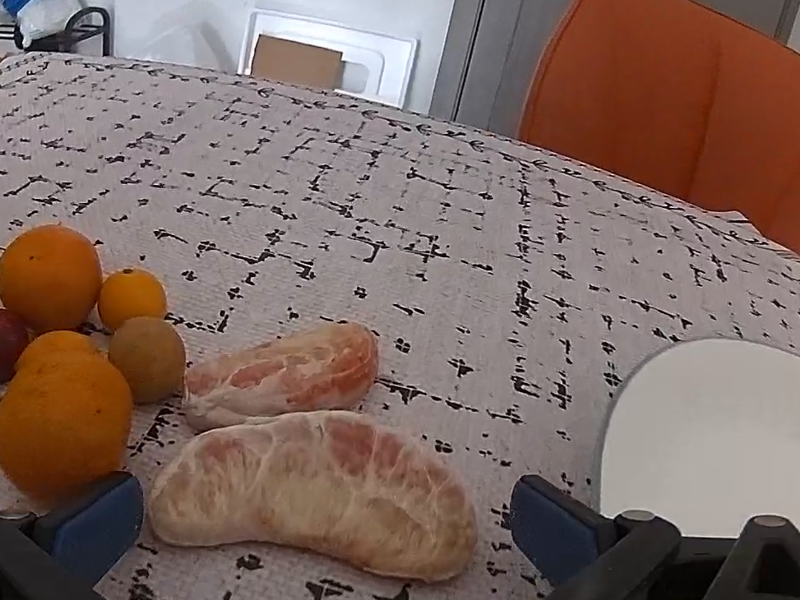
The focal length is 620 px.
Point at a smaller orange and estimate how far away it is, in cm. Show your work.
Pixel: (130, 296)
Opposite edges: (97, 305), (164, 288)
Size in pixels = √((164 − 97)² + (305 − 288)²) = 69 px
Real size ≈ 2.4 cm
Depth = focal length × real size / size in pixels = 620 × 2.4 / 69 = 21.6 cm
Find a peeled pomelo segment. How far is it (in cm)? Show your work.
Pixel: (339, 485)
Opposite edges: (170, 465), (471, 509)
Size in pixels = √((471 − 170)² + (509 − 465)²) = 304 px
Real size ≈ 8.2 cm
Depth = focal length × real size / size in pixels = 620 × 8.2 / 304 = 16.7 cm
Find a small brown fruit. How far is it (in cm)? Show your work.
Pixel: (148, 351)
Opposite edges: (128, 320), (172, 394)
Size in pixels = √((172 − 128)² + (394 − 320)²) = 86 px
Real size ≈ 2.7 cm
Depth = focal length × real size / size in pixels = 620 × 2.7 / 86 = 19.5 cm
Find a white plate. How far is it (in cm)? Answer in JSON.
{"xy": [723, 433], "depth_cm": 18.9}
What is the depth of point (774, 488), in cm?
18.2
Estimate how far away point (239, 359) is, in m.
0.189
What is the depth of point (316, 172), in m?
0.320
